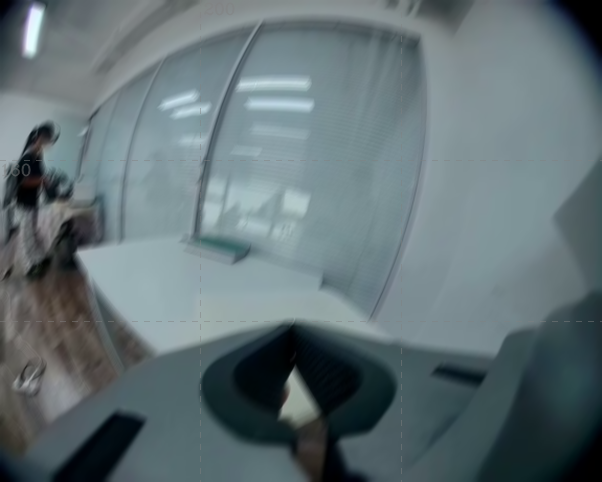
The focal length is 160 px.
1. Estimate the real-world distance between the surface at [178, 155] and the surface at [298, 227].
about 35.2 inches
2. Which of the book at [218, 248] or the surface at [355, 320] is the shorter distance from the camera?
the surface at [355, 320]
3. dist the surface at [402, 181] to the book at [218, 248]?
about 33.6 inches
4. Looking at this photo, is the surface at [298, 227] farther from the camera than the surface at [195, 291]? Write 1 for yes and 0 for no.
1
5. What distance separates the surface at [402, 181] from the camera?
about 24.2 inches
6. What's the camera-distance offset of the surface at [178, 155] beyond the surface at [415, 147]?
about 7.4 inches
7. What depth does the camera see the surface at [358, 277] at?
about 27.5 inches
